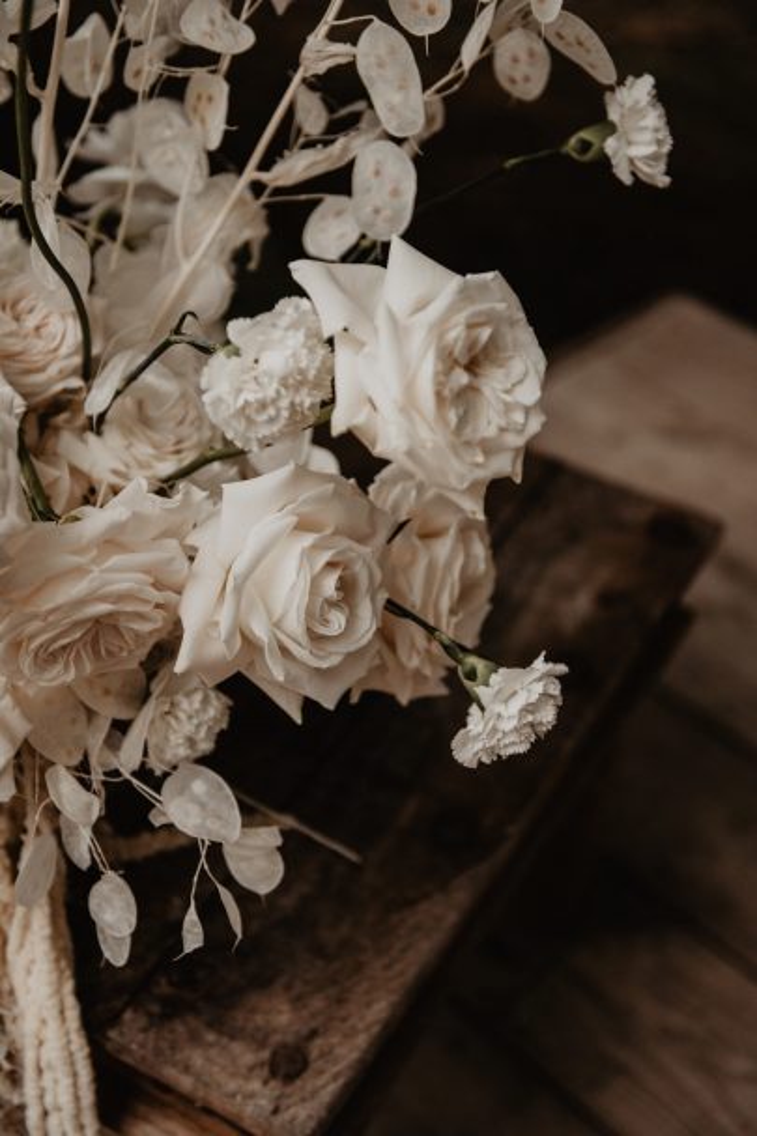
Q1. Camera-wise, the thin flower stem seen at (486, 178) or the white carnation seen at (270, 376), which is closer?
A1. the white carnation

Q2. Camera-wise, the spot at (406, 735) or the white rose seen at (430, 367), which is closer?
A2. the white rose seen at (430, 367)

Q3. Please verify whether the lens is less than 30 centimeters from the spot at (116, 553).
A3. no

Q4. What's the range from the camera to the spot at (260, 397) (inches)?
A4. 25.5 inches

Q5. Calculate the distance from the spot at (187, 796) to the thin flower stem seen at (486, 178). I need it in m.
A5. 0.269 meters

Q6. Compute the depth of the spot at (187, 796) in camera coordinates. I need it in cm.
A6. 71.0 centimeters

